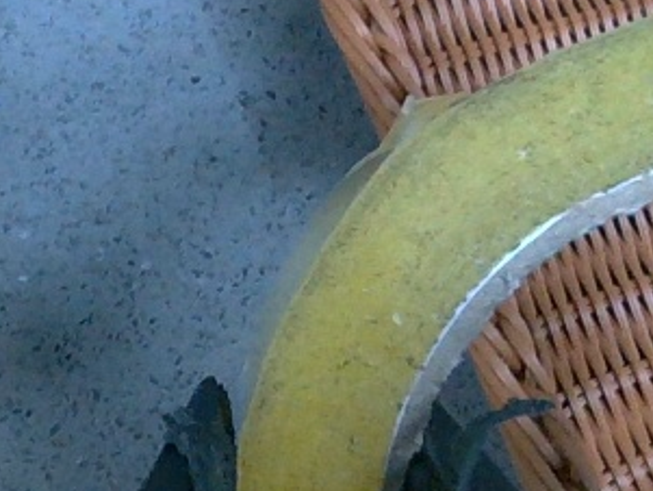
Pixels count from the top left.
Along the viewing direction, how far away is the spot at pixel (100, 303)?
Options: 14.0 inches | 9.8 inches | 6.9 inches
9.8 inches
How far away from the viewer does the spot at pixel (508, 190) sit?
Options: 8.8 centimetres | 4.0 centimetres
8.8 centimetres
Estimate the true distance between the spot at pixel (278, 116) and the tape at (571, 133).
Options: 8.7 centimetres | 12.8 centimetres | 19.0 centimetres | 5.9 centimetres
19.0 centimetres
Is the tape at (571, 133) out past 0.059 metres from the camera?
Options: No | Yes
Yes
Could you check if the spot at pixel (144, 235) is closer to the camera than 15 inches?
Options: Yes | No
Yes
